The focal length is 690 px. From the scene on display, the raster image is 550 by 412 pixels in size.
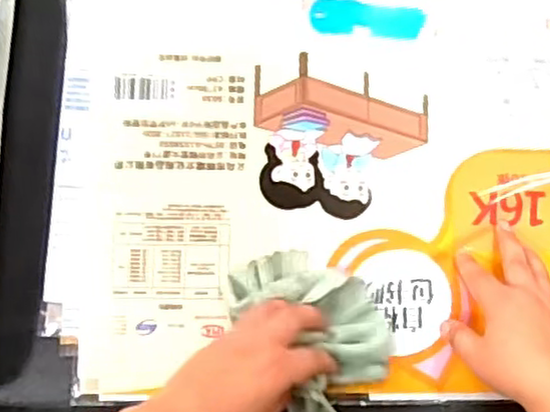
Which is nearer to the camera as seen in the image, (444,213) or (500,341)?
(500,341)

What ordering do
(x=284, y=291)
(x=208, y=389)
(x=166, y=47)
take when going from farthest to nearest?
(x=166, y=47) > (x=284, y=291) > (x=208, y=389)

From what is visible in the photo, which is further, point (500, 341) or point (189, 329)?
point (189, 329)

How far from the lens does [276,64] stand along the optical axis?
0.598m

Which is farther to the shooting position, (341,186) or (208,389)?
(341,186)

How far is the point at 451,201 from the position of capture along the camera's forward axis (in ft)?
1.875

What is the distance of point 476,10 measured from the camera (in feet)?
1.979

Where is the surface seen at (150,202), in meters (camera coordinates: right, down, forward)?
(-0.100, -0.002, 0.591)

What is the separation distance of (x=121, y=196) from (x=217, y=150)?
87 millimetres

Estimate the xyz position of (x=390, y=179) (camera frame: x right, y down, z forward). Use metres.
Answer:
(0.098, -0.022, 0.580)

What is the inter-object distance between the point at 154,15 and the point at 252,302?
262mm

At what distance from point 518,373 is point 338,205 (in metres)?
0.206

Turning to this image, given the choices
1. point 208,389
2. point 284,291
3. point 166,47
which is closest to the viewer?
point 208,389

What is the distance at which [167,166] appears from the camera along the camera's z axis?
0.594 meters

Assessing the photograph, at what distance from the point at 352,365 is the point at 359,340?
2.1cm

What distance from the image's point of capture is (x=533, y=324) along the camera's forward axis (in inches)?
18.29

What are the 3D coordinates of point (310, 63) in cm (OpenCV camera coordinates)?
(3.1, -11.9, 59.7)

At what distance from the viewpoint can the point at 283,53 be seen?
0.601 meters

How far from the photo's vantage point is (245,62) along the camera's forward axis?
1.973ft

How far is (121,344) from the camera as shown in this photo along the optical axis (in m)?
0.573

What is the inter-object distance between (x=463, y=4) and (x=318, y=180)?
0.203 meters

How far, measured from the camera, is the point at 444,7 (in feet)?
1.986

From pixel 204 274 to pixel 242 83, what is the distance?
162 mm
